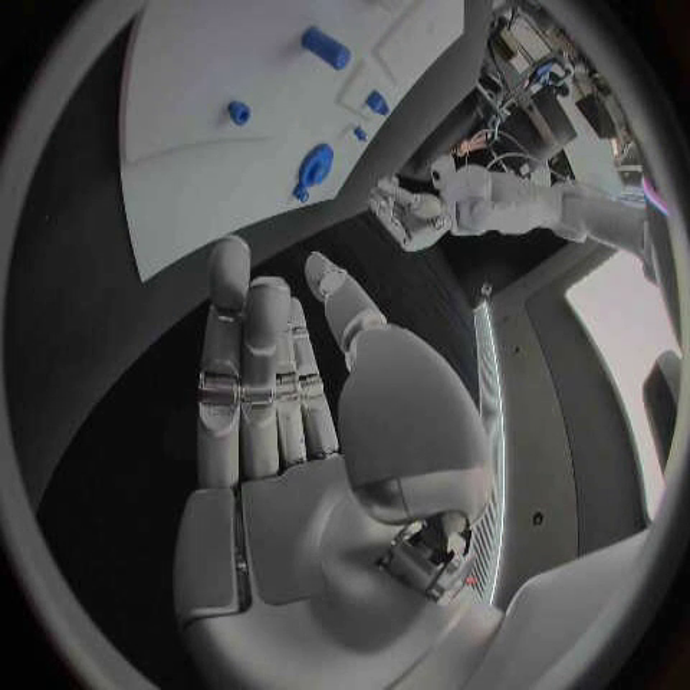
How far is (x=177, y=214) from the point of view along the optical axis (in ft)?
0.43

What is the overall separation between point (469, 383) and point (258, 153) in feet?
7.05

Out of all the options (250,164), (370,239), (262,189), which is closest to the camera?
(250,164)

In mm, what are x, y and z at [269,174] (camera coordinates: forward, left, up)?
(194, 86, 167)

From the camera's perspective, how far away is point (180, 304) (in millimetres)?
235

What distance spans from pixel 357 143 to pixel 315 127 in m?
0.14

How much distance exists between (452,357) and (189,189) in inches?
76.06

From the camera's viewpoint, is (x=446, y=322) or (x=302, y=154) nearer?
(x=302, y=154)

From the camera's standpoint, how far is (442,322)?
1.72 meters

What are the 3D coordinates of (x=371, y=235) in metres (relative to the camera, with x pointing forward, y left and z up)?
(1.493, -0.266, 0.722)

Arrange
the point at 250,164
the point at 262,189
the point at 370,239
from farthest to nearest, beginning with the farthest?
the point at 370,239
the point at 262,189
the point at 250,164

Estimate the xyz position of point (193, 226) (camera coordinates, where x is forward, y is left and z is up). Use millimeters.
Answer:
(158, 157, 101)

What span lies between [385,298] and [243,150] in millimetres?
1261

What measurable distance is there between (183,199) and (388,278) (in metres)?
1.43

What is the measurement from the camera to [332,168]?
29.6cm

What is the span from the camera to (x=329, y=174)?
12.06 inches

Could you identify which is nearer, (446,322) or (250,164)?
(250,164)

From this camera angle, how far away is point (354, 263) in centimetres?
124.6

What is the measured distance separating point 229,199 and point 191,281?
0.401 ft

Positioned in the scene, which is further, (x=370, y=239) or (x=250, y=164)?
(x=370, y=239)

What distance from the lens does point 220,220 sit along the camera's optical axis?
18.8 centimetres

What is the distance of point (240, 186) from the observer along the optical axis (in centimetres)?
17.4

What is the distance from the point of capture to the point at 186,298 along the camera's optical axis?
9.46 inches
